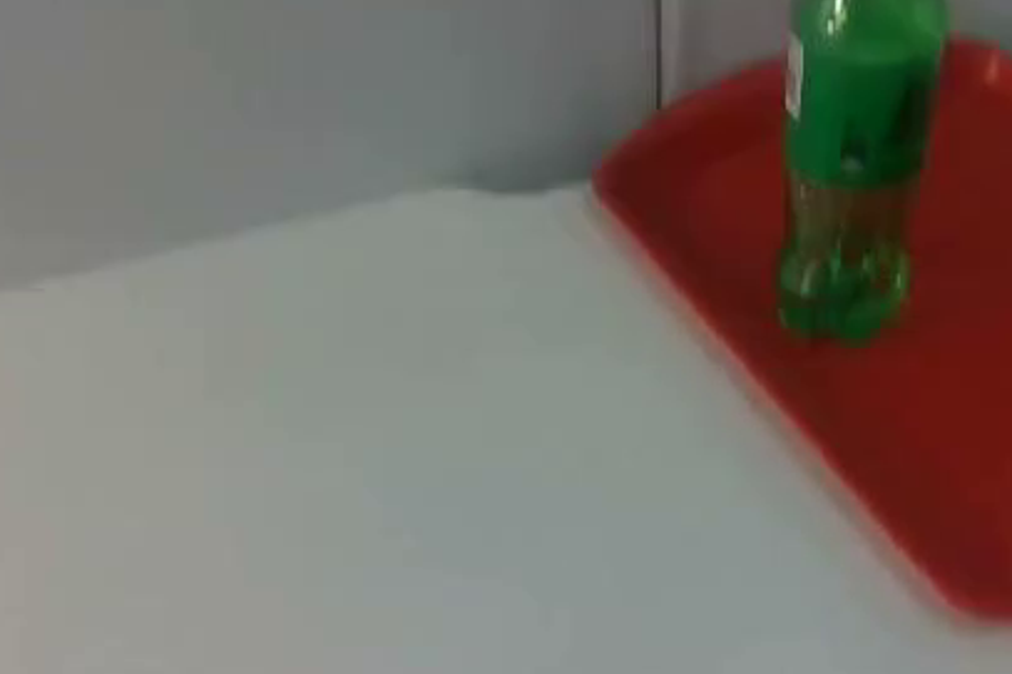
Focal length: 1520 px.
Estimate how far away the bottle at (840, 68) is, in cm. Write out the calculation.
True size ~ 5.9 cm
Edge pixels: (786, 63), (935, 77)
Apparent size = sqrt((935 - 786)**2 + (77 - 63)**2) = 150 px
Depth = focal length * true size / apparent size = 1520 * 5.9 / 150 = 59.8 cm
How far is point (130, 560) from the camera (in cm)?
63.1
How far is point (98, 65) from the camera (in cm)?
70.2
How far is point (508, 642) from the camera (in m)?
0.590
